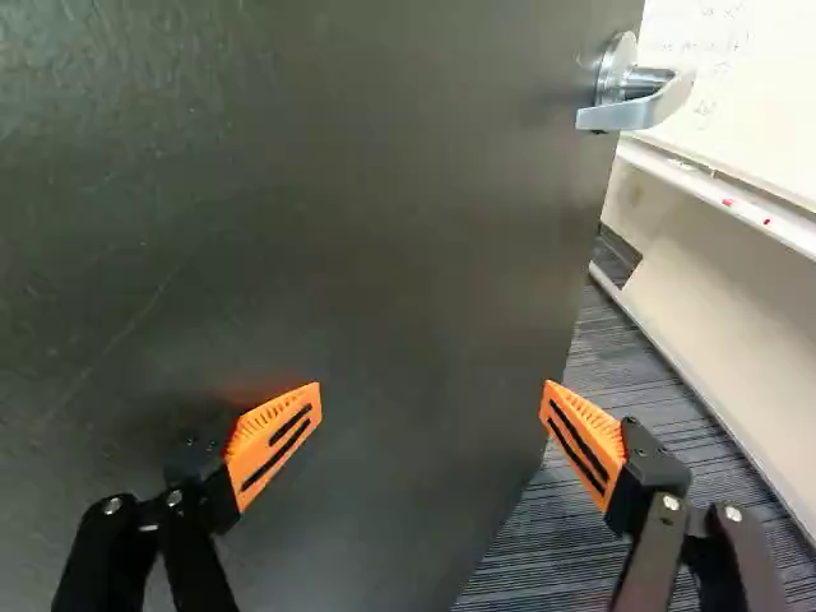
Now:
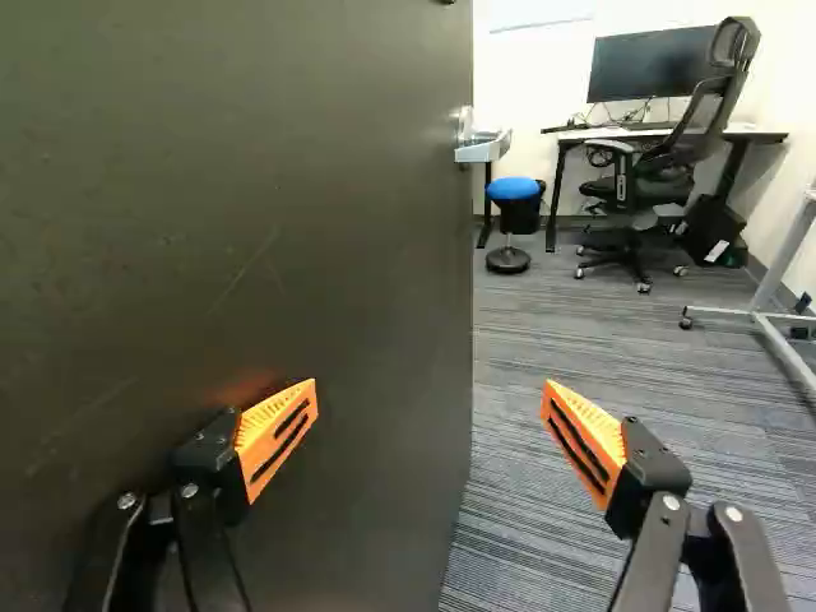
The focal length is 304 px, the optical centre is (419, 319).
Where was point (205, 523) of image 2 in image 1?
on the gripper
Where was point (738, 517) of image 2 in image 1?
on the gripper
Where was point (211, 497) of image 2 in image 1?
on the gripper
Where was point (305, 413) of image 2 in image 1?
on the gripper
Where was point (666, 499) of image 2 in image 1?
on the gripper
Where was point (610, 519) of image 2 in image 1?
on the gripper
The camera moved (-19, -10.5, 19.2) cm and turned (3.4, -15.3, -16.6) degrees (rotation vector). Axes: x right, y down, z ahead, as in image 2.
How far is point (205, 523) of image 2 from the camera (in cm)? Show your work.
Match in image 1: it moves with the camera, so can't triangulate
Depth ≈ 9.4 cm
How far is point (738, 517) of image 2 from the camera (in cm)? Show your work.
Match in image 1: it moves with the camera, so can't triangulate
Depth ≈ 9.3 cm
